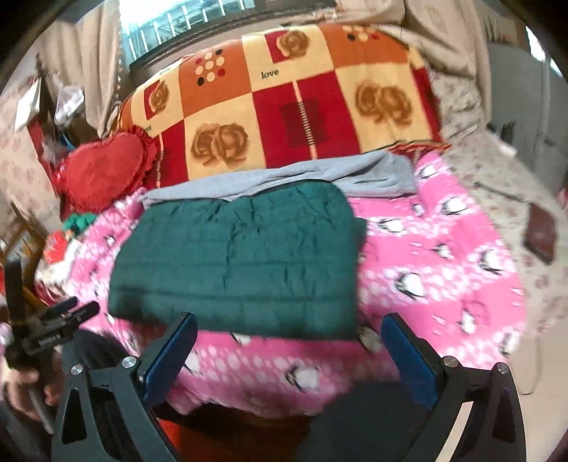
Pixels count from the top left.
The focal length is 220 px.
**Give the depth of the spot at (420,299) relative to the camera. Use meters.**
0.284

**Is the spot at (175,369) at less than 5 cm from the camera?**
no

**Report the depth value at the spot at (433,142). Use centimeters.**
46.4

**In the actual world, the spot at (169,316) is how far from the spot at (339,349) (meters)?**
0.252

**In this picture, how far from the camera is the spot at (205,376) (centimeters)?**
30.0

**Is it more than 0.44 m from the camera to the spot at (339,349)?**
no

